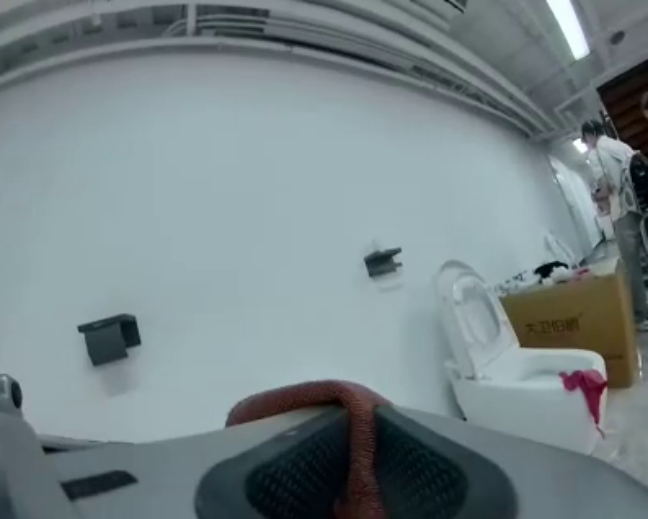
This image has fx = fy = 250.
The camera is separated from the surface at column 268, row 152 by 1188 mm.
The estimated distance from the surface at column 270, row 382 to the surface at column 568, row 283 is 1590 mm.
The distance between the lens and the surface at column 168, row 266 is 885 mm.
